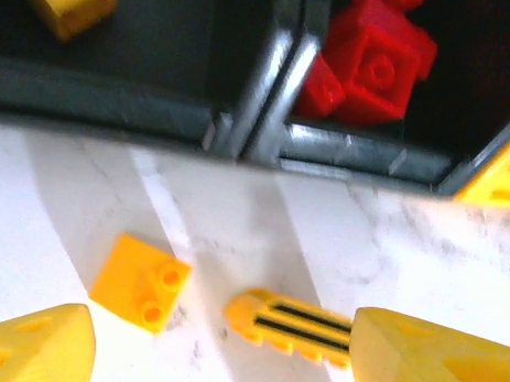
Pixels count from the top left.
(1) can u tell if the small brick is left or right of gripper
Reply in plain English.
Solution: Left for the small brick.
(2) How deep is the small brick relative to the fingertips, in the gripper's pointing direction (inches)? Reply in plain English.
Solution: About 2.7 inches, forward only.
